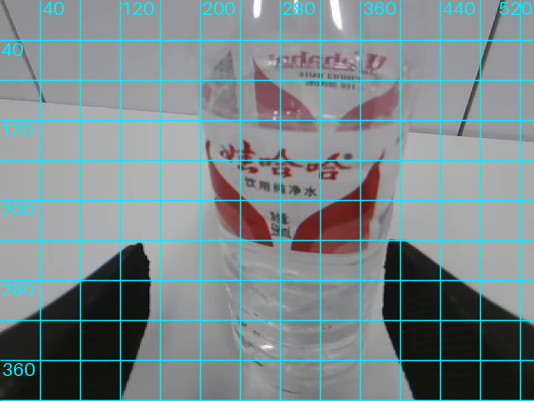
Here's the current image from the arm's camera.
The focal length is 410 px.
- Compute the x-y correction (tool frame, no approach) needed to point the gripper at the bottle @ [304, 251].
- right 0.5 inches, then up 0.0 inches
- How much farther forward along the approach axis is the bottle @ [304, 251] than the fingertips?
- roughly 0.4 inches
